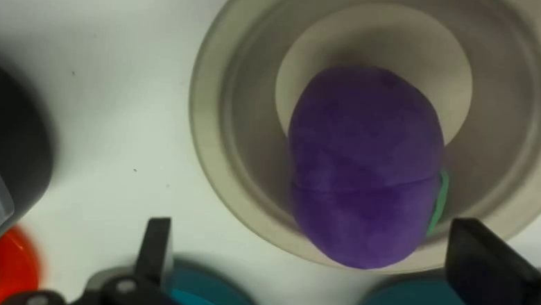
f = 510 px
> Width of the purple plushy at (366, 144) please.
about 5.5cm
> Quick question, how long is the purple plushy at (366, 144)?
about 8.1cm
